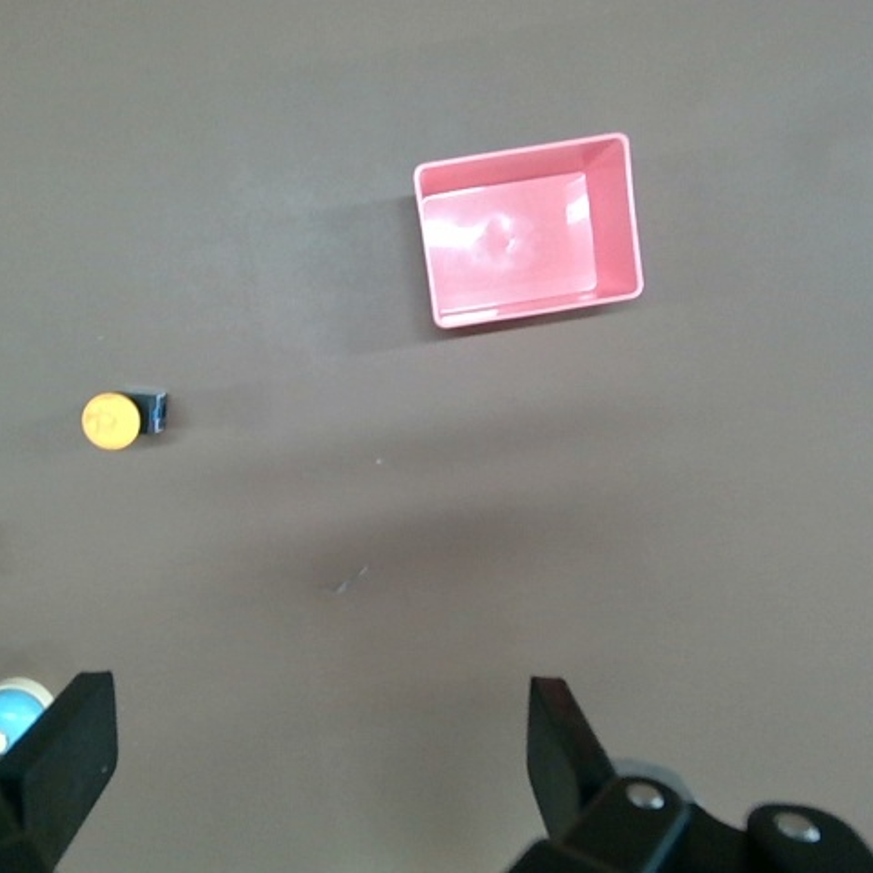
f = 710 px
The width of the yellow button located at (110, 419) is 39mm.
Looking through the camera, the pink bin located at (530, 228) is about 536mm away.
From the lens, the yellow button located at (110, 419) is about 468mm away.
